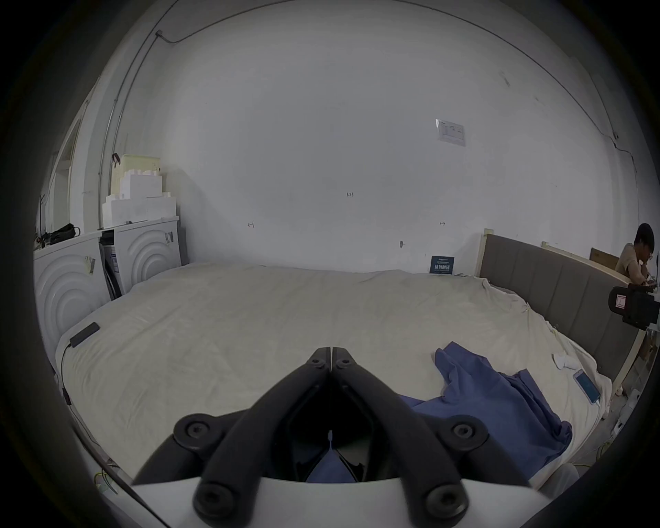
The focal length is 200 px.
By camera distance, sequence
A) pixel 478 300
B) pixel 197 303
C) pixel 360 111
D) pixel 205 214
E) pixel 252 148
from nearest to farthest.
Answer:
pixel 197 303 < pixel 478 300 < pixel 360 111 < pixel 252 148 < pixel 205 214

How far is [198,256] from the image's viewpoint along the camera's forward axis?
130.2cm

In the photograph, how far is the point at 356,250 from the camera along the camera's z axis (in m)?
1.200

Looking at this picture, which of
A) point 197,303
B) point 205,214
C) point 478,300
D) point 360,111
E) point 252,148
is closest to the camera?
point 197,303

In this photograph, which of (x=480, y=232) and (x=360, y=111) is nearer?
(x=360, y=111)

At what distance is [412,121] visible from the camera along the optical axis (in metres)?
0.946

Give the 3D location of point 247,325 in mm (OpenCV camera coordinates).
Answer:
(-260, 190, 554)

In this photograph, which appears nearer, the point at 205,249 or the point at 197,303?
the point at 197,303

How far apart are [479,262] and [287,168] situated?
141.5 cm

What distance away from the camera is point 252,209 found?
3.879 ft

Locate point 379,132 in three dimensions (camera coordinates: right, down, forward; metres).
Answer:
(0.299, -0.813, 0.992)

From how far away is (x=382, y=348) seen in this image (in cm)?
49.0

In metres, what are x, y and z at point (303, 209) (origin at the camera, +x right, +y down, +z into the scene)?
(-0.168, -0.343, 1.160)

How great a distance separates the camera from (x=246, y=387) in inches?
13.29

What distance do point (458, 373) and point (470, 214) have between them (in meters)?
1.122

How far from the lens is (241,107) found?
98.5 centimetres

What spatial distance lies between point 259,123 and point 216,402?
144.7 centimetres

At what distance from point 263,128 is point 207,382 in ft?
4.484

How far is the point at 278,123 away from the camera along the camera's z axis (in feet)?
3.337

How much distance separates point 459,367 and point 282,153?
52.87 inches

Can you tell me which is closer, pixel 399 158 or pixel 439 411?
pixel 439 411

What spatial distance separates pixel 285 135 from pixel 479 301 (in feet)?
4.641

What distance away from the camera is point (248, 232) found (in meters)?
1.225
